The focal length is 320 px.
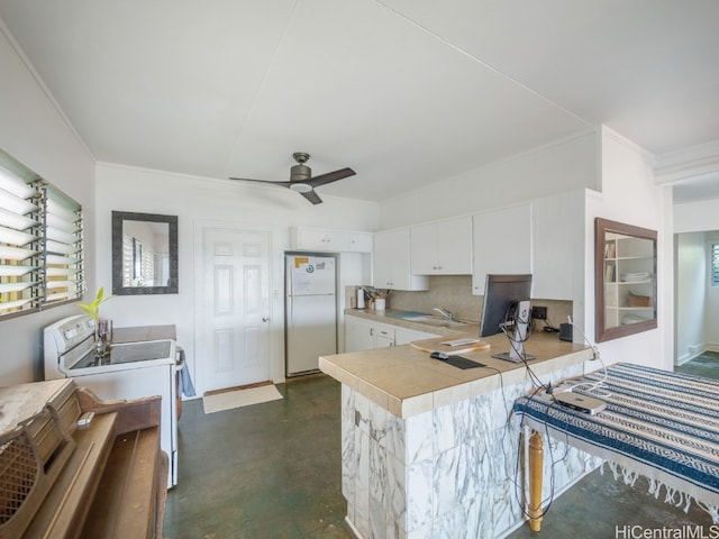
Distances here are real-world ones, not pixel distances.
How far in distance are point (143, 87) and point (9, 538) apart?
2211mm

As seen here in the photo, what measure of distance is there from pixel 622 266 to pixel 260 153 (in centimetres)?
336

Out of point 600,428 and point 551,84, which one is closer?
point 600,428

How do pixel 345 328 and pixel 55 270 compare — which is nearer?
pixel 55 270

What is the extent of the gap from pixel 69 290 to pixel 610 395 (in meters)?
3.68

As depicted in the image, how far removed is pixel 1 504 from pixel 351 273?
4191 mm

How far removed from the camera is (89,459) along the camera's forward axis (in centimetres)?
114

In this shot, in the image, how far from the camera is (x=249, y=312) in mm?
4047

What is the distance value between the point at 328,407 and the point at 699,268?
6.84 meters

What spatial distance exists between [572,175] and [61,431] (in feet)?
11.6

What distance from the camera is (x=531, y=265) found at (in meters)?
2.68

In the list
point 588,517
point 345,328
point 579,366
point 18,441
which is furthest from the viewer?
point 345,328

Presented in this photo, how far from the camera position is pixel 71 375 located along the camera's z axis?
6.29ft

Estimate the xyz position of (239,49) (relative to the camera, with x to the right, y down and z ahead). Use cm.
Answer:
(-62, -114, 165)

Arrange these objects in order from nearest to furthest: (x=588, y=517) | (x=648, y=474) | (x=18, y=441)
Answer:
(x=18, y=441), (x=648, y=474), (x=588, y=517)

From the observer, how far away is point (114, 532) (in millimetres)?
925

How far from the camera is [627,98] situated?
2100 mm

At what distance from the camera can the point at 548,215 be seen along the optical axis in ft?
8.39

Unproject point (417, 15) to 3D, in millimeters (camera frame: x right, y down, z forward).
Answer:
(259, -1141, 1430)

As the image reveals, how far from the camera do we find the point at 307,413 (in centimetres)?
330

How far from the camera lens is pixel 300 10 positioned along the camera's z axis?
1411mm

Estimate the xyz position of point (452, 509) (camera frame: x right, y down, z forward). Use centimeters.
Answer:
(45, 116, 155)

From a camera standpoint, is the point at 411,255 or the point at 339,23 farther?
the point at 411,255
